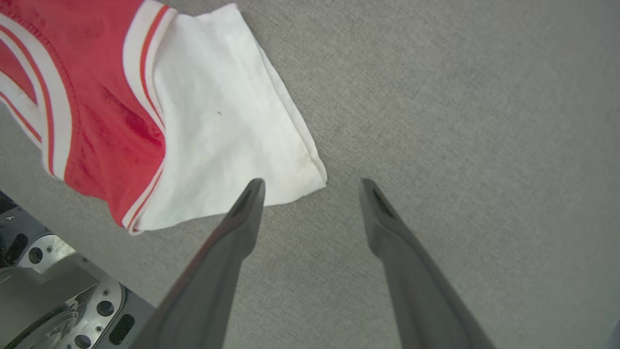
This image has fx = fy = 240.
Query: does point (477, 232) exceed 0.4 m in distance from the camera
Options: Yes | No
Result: No
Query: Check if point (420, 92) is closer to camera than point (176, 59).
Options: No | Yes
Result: No
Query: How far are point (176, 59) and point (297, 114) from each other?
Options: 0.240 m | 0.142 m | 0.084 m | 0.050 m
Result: 0.084 m
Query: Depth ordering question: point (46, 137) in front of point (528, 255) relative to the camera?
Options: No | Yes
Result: Yes
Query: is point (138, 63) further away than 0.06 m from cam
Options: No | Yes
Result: Yes
